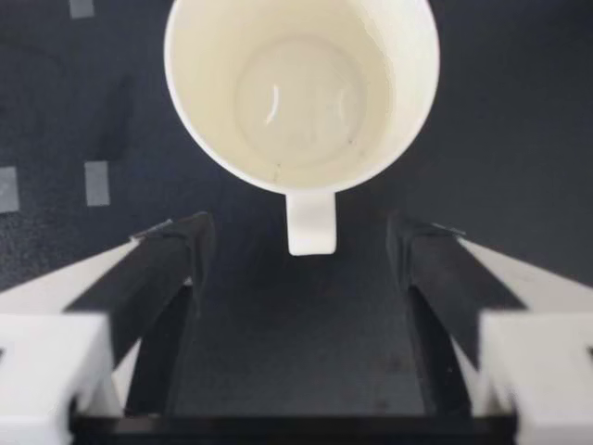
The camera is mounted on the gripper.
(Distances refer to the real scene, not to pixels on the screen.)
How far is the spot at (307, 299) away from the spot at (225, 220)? 50 millimeters
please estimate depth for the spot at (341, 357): 264 millimeters
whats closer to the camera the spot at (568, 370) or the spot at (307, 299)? the spot at (568, 370)
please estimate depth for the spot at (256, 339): 263 millimeters
